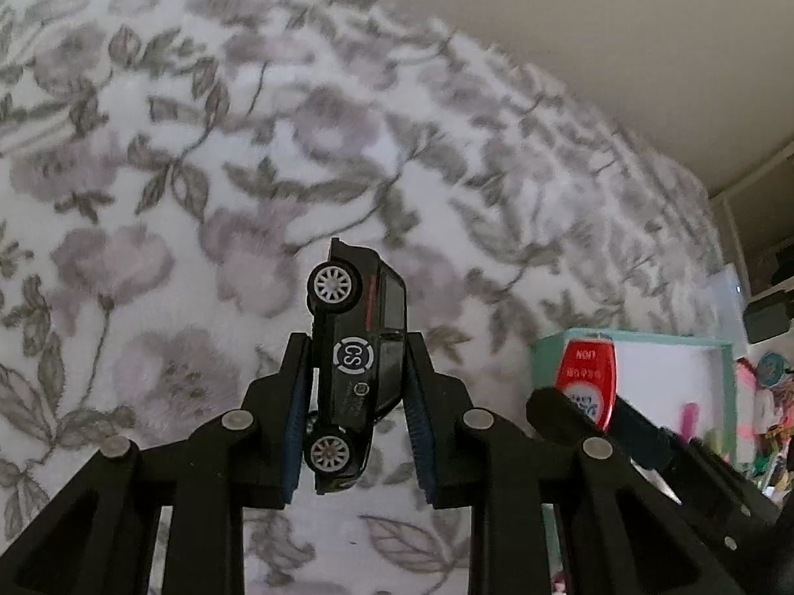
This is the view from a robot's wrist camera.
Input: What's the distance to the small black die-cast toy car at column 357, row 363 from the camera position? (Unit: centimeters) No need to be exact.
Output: 11
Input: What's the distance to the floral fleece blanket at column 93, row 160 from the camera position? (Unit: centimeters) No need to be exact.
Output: 19
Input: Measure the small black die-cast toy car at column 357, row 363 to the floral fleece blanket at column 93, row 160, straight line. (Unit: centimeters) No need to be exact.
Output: 19
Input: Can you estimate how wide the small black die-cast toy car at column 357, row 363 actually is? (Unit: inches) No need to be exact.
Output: 1
